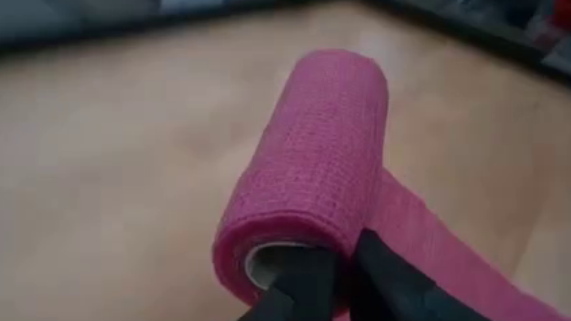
From where the picture was taken, the point at [548, 197] is about 0.310 meters away.
Along the camera's viewing axis, the point at [130, 251] is 0.201 meters out.
Between the point at [559, 66] and the point at [439, 95], the one lying at greater depth is the point at [559, 66].
The point at [298, 28] lies at roughly 0.507 meters from the camera.
